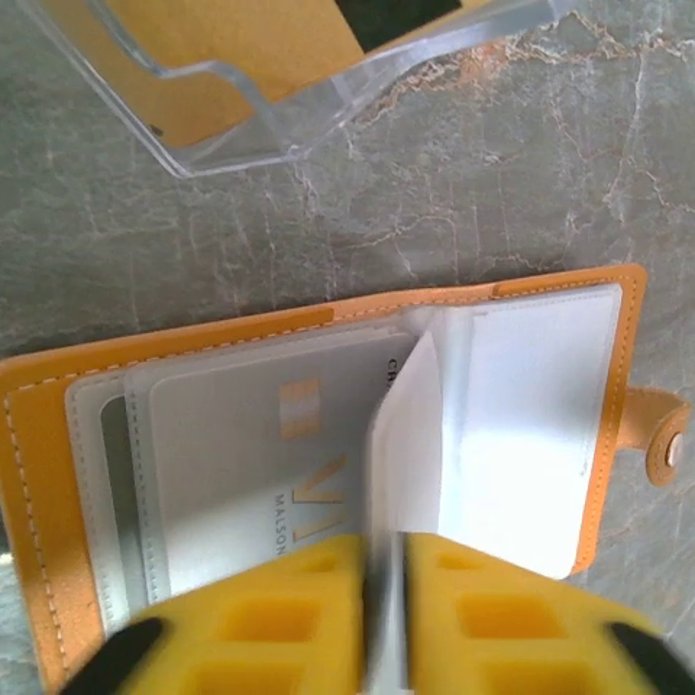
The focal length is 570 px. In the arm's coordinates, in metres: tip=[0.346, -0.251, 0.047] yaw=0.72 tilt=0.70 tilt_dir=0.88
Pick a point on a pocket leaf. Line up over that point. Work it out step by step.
Pocket leaf: pixel (407, 436)
Where the gripper would land: (310, 497)
Error right in the image ≈ 0.019 m
Error up in the image ≈ 0.008 m
Image right, in the arm's axes = (cos(yaw), sin(yaw)) = (cos(0.72), sin(0.72)) = (0.752, 0.659)
Image up, in the arm's axes = (-sin(yaw), cos(yaw)) = (-0.659, 0.752)
Move = error right * image right + error up * image up = 0.019 * (0.752, 0.659) + 0.008 * (-0.659, 0.752) = (0.009, 0.019) m
Goal = tip + move = (0.346, -0.251) + (0.009, 0.019) = (0.355, -0.232) m
Length of the move = sqrt(0.009^2 + 0.019^2) = 0.021 m
Already lined up (within 0.02 m)? 0.021 >= 0.02, so no
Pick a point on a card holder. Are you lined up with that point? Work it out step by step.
Card holder: pixel (31, 436)
Where the gripper would land: (310, 497)
Error right in the image ≈ -0.043 m
Error up in the image ≈ 0.027 m
Image right, in the arm's axes = (cos(yaw), sin(yaw)) = (cos(0.72), sin(0.72)) = (0.752, 0.659)
Image up, in the arm's axes = (-sin(yaw), cos(yaw)) = (-0.659, 0.752)
Move = error right * image right + error up * image up = -0.043 * (0.752, 0.659) + 0.027 * (-0.659, 0.752) = (-0.050, -0.008) m
Goal = tip + move = (0.346, -0.251) + (-0.050, -0.008) = (0.296, -0.259) m
Length of the move = sqrt((-0.050)^2 + (-0.008)^2) = 0.051 m
Lined up (within 0.02 m)? 0.051 >= 0.02, so no
